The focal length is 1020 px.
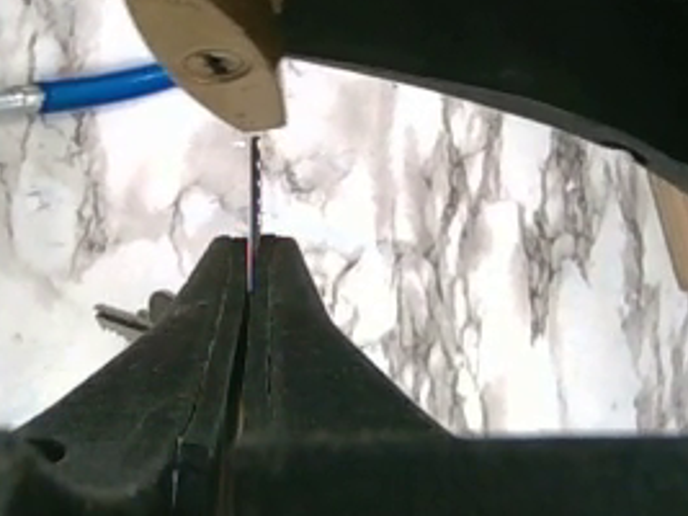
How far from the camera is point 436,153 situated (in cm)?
50.3

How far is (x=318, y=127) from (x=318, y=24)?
0.27m

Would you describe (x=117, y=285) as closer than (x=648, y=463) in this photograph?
No

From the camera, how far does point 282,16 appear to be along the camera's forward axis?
19.0cm

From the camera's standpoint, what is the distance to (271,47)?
0.557 feet

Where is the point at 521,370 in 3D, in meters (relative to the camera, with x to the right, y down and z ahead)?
(0.093, 0.057, 0.548)

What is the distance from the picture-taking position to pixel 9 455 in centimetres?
3.8

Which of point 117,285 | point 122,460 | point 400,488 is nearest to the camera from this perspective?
point 400,488

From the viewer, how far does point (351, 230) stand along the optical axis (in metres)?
0.47

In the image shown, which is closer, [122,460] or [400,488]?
[400,488]

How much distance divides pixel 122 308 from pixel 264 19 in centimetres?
24.5

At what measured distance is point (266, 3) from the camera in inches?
6.68

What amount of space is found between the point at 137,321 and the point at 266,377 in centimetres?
31.2

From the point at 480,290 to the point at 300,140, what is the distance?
13.7cm

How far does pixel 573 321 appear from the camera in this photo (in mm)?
576

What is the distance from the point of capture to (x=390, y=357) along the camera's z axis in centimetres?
48.6

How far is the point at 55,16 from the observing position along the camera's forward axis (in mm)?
369

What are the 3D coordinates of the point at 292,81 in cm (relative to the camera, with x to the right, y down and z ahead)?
(-2.3, -7.9, 44.4)

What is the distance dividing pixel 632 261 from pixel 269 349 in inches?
21.42

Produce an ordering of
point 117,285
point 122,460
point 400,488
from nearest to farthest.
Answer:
point 400,488, point 122,460, point 117,285

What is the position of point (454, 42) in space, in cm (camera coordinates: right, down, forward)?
(2.0, -3.9, 18.2)

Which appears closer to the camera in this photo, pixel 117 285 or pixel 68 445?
pixel 68 445
